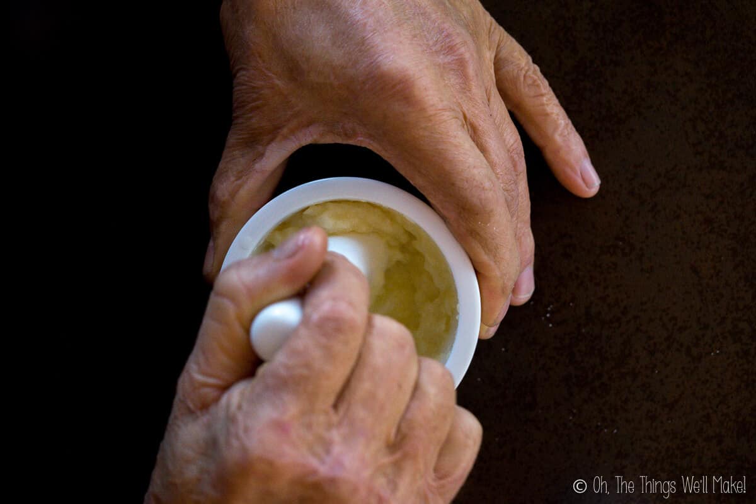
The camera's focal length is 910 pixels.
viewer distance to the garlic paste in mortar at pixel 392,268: 401 mm.
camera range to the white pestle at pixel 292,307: 311 mm.
